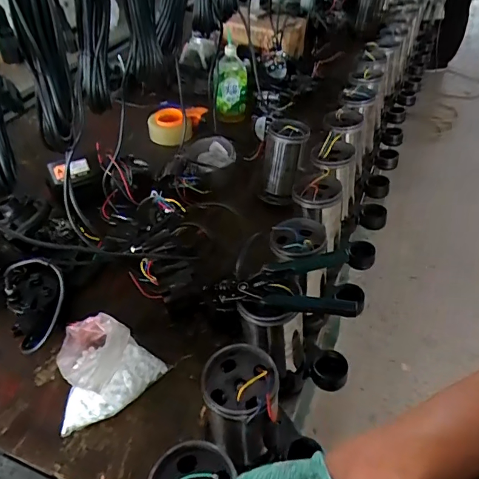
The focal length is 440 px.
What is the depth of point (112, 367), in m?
0.611
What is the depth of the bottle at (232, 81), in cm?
121.2
